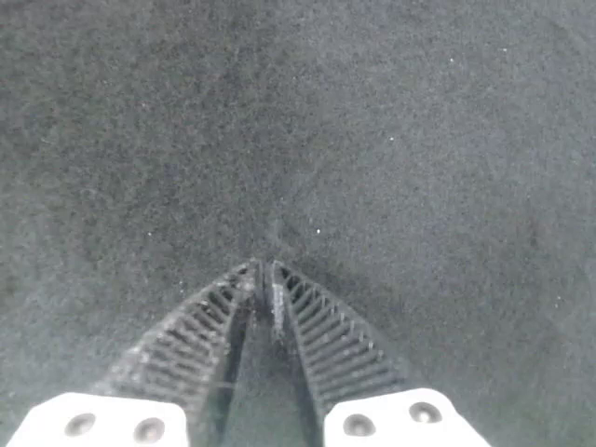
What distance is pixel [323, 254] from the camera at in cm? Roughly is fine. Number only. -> 15
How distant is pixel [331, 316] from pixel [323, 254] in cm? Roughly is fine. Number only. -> 4
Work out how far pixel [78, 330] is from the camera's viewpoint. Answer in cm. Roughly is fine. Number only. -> 13
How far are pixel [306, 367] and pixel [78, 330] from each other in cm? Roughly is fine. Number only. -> 8
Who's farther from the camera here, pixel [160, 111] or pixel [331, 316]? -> pixel [160, 111]
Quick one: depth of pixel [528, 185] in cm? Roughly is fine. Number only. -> 17
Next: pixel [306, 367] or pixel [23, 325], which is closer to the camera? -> pixel [306, 367]
